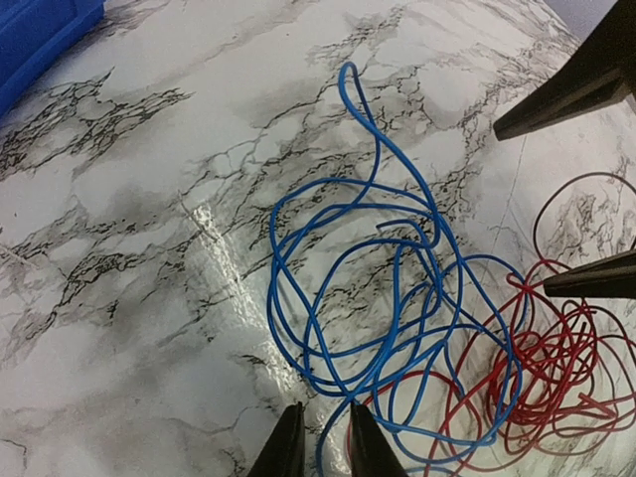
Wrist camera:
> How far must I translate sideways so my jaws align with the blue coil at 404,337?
3.5 cm to the right.
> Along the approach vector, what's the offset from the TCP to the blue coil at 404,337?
5.1 cm from the fingertips.
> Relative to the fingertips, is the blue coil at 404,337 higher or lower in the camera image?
The blue coil at 404,337 is higher in the camera image.
